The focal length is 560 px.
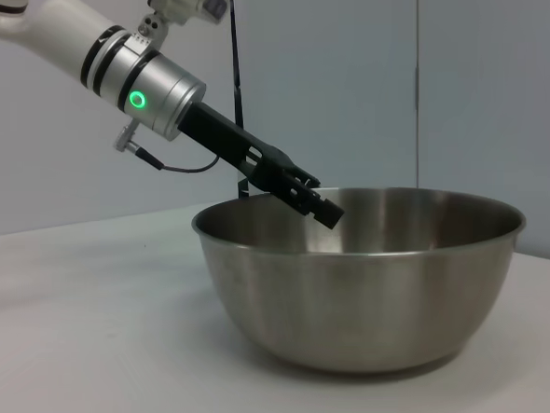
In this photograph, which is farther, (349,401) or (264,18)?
(264,18)

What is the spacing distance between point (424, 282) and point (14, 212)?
2.347ft

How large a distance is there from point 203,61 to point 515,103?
556mm

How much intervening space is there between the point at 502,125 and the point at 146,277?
17.13 inches

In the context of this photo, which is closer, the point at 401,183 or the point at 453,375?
the point at 453,375

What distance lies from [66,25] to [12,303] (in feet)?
0.941

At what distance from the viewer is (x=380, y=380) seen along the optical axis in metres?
0.382

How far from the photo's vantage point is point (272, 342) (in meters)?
0.388

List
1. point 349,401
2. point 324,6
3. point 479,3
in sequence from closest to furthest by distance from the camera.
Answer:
point 349,401 < point 479,3 < point 324,6

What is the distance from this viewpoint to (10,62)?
815 mm

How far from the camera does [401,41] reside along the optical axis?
2.360ft

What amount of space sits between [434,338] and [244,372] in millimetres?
138

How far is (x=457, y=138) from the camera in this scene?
0.683 meters

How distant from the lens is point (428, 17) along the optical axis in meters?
0.686

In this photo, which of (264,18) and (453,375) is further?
(264,18)

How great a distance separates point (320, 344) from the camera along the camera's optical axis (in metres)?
0.364

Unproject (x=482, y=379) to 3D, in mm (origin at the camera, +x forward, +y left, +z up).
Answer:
(377, -138, -116)

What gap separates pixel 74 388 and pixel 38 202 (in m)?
0.534

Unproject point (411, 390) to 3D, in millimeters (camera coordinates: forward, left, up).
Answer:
(371, -90, -120)

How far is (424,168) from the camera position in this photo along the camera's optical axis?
28.77 inches

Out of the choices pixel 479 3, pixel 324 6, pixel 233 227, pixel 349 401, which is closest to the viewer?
pixel 349 401

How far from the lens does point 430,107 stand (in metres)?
0.708

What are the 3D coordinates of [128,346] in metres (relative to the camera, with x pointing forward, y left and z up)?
(0.468, 0.120, -0.115)
